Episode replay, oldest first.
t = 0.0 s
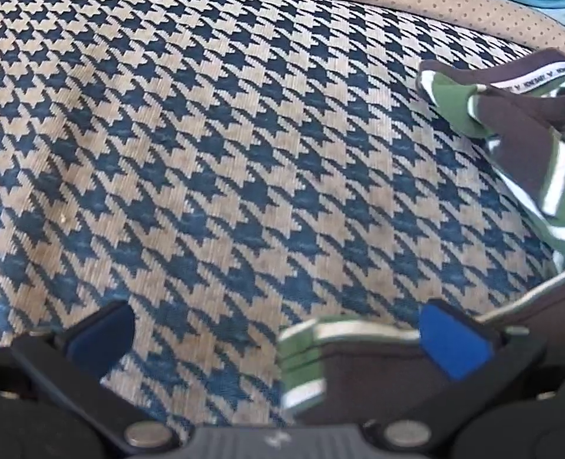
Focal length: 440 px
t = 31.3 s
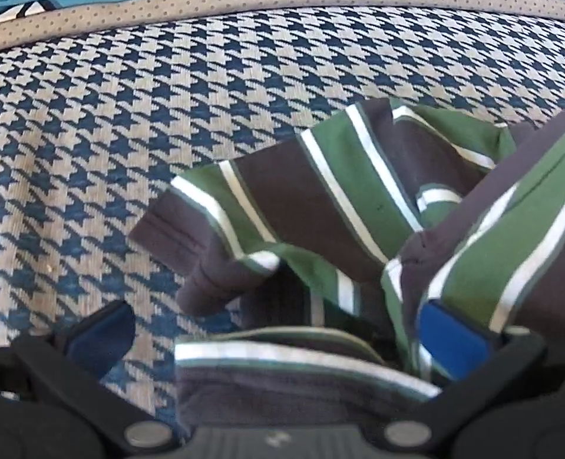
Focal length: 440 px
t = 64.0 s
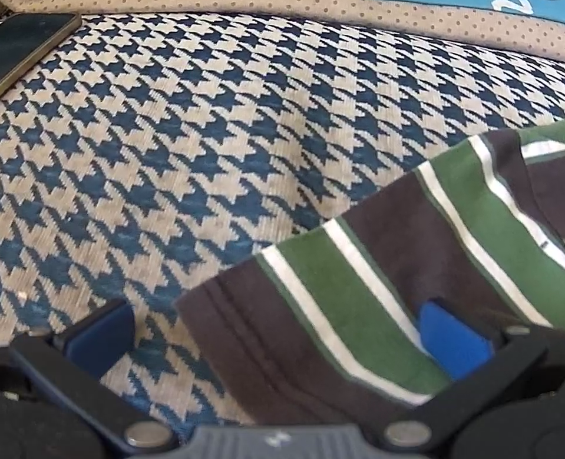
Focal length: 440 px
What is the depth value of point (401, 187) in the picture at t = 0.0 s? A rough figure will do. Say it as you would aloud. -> two hundred twenty millimetres
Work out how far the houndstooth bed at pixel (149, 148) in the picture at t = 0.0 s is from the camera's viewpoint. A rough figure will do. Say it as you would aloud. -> two hundred twelve millimetres
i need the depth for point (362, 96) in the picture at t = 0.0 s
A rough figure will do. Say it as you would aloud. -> two hundred forty-seven millimetres
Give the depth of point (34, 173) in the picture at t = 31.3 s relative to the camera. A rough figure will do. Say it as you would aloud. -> two hundred thirty-one millimetres
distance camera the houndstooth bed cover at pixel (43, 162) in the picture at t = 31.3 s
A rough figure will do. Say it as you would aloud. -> two hundred thirty-seven millimetres
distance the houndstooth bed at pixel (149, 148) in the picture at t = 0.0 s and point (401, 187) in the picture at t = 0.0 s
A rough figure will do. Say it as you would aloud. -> one hundred thirty millimetres
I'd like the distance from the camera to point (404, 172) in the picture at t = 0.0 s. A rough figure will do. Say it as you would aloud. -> two hundred twenty-five millimetres
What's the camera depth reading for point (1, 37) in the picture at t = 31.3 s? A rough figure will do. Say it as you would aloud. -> two hundred ninety-two millimetres
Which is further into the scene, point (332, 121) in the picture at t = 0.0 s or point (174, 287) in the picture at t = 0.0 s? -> point (332, 121) in the picture at t = 0.0 s
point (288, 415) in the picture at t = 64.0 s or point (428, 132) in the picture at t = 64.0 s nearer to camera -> point (288, 415) in the picture at t = 64.0 s
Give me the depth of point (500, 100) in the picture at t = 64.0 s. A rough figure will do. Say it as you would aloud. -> two hundred thirty-two millimetres
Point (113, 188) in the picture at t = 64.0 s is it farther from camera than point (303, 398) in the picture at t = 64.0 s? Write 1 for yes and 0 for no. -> 1
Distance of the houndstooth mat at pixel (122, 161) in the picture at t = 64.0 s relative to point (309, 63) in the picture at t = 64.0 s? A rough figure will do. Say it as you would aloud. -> one hundred twenty-five millimetres
